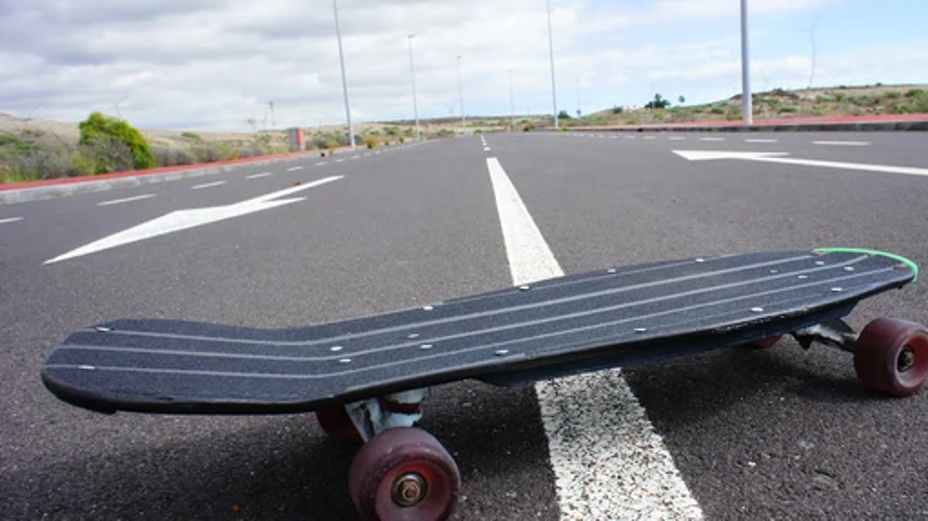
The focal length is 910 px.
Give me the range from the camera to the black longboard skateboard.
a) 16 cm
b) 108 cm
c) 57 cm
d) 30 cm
c
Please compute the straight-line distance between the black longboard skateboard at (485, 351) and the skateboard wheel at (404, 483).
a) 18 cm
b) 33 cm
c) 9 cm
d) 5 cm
c
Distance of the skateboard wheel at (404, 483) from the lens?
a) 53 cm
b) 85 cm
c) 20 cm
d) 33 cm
a
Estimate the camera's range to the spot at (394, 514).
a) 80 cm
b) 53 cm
b
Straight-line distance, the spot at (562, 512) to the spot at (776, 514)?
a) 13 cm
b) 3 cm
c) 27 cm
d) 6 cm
a
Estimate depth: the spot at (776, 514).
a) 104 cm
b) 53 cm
b
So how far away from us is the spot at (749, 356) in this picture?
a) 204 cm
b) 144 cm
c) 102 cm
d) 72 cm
d
